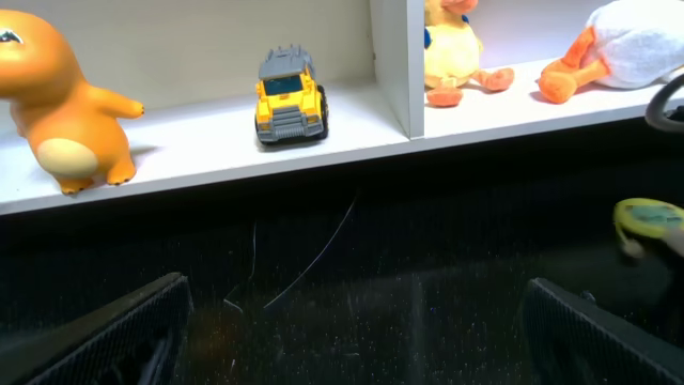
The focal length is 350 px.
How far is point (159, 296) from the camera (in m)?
0.093
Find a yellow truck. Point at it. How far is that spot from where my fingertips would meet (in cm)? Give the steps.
Where the fingertips would meet: at (335, 321), depth: about 9.6 cm
Yellow truck: at (291, 94), depth: about 29.4 cm
Ahead = object depth - fingertip depth = 29.4 - 9.6 = 19.8 cm
Right of the fingertips: about -3.7 cm
Down from the fingertips: about -12.0 cm
Total distance = sqrt(ahead^2 + right^2 + down^2) = sqrt(19.8^2 + (-3.7)^2 + (-12.0)^2) = 23.4 cm
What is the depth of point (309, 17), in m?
0.420
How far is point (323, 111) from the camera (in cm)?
31.2
